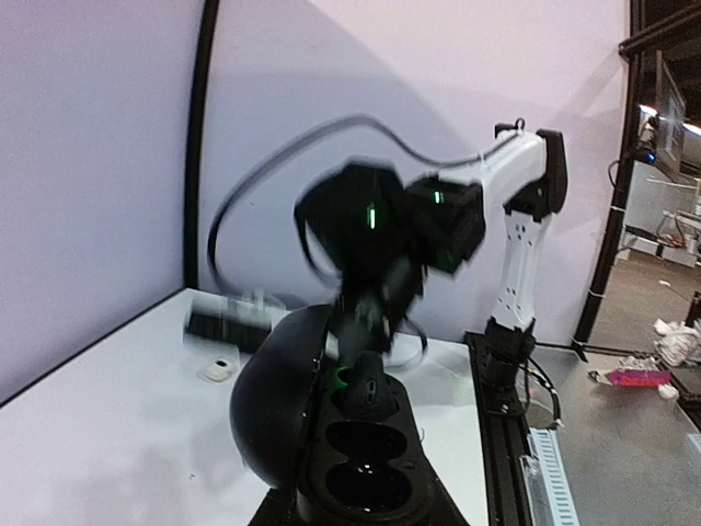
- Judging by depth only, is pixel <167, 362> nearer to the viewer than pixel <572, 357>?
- Yes
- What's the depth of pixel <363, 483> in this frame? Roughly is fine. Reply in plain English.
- Pixel <363, 483> sits about 6 cm away.
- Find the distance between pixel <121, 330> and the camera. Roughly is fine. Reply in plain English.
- 68 cm, roughly.
